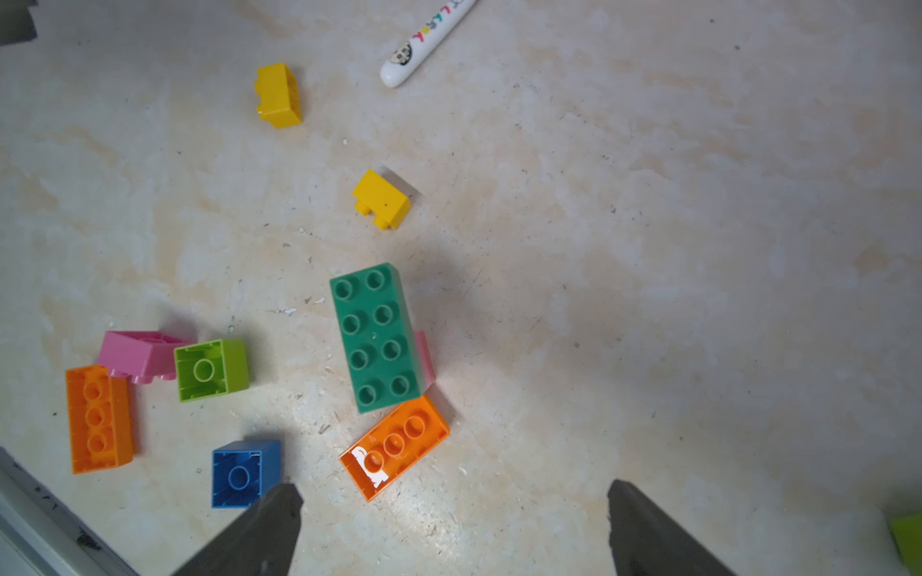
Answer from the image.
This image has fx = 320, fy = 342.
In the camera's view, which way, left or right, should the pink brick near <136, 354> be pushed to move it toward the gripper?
right
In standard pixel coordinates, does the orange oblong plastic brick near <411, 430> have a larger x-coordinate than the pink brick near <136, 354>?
yes
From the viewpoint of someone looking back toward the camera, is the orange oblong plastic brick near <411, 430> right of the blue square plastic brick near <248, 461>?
no
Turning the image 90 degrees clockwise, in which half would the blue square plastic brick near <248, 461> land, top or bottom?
top
